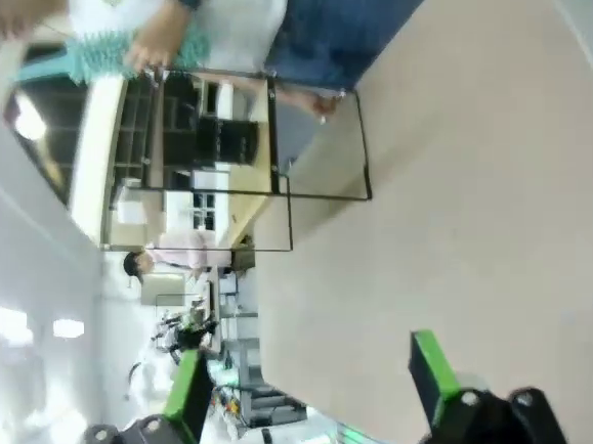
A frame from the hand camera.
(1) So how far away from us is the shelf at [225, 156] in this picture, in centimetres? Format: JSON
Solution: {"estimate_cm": 59.9}
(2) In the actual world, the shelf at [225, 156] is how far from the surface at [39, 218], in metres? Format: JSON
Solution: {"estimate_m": 3.624}
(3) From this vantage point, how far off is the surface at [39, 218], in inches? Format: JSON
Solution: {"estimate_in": 125.2}
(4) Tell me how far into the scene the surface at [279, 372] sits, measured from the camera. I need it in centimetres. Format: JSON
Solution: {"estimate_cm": 102.6}
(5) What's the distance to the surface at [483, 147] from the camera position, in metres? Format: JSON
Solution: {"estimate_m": 0.351}
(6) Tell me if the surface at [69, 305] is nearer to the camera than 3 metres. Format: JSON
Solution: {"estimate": false}
